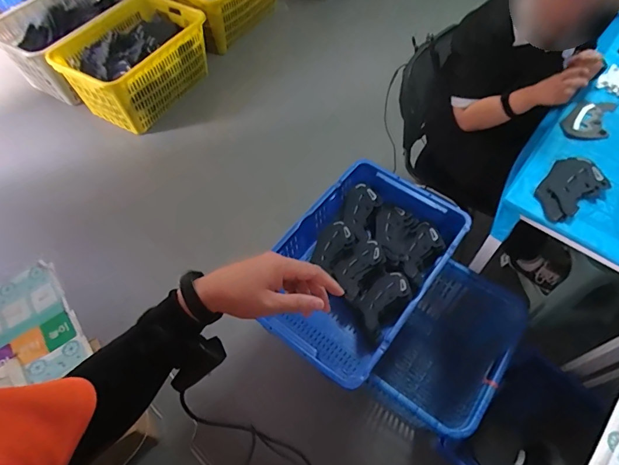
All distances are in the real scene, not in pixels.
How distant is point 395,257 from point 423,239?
4.83 inches

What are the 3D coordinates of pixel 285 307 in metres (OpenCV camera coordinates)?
(-0.028, 0.086, 0.461)

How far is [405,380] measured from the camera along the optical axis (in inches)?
62.75

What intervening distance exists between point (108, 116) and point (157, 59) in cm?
52.8

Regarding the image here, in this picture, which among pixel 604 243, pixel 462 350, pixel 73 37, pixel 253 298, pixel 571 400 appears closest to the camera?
pixel 253 298

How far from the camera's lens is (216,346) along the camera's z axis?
0.46 meters

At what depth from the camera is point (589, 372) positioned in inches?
49.06

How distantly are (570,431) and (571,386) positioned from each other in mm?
133

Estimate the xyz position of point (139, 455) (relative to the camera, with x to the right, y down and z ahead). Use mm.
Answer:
(-622, 820, 1475)

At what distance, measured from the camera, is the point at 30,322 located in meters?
1.07

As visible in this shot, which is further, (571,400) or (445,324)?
(445,324)

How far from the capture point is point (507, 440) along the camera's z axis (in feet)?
4.33

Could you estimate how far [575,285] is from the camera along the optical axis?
4.800ft

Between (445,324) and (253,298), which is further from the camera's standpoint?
(445,324)

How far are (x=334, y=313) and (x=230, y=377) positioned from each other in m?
0.66

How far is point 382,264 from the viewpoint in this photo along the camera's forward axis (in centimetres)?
128.3

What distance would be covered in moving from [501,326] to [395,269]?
1.498 feet

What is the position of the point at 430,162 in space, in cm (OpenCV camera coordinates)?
(46.7, -27.2, 155.6)

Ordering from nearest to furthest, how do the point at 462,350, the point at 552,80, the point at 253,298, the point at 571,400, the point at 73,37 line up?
the point at 253,298, the point at 552,80, the point at 571,400, the point at 462,350, the point at 73,37

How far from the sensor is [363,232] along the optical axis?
1.37 metres

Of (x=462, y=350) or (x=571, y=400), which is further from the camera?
(x=462, y=350)

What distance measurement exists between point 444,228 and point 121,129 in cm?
205.6

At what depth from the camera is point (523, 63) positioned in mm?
1275
